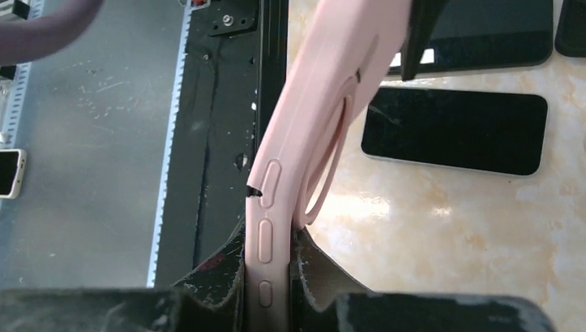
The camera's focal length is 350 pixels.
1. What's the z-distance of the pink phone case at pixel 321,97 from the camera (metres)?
Around 0.093 m.
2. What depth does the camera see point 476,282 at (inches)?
The depth is 11.3 in.
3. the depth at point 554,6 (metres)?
0.307 m.
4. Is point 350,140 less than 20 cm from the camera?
No.
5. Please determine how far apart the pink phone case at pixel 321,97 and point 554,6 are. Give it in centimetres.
Around 32.8 cm, point to point.
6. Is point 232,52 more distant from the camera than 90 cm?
No.
